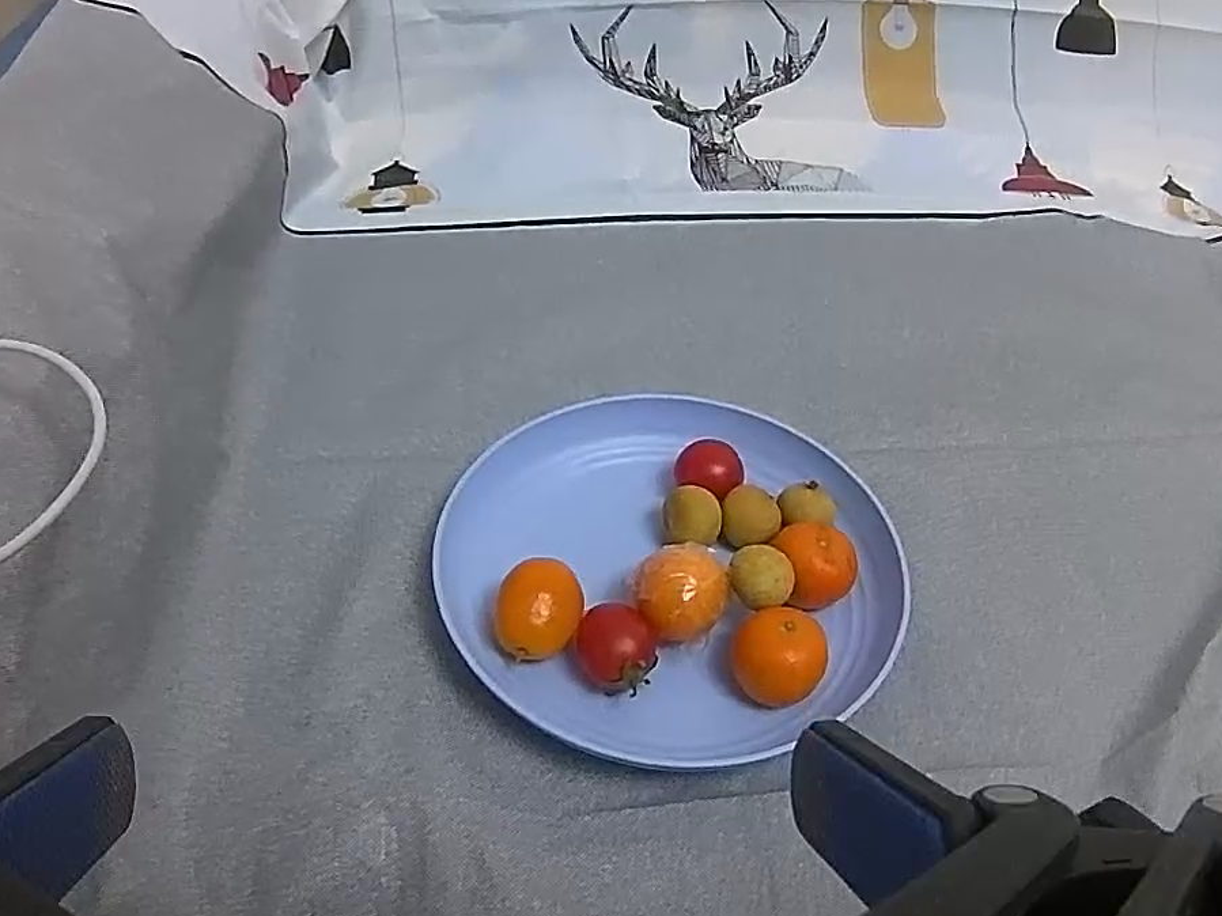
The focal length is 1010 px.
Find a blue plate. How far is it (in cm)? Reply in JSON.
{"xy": [578, 480], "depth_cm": 45.4}
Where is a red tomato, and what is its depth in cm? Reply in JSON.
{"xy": [616, 646], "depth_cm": 37.2}
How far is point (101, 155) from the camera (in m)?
0.431
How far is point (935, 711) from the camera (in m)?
0.366
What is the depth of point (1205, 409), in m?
0.471
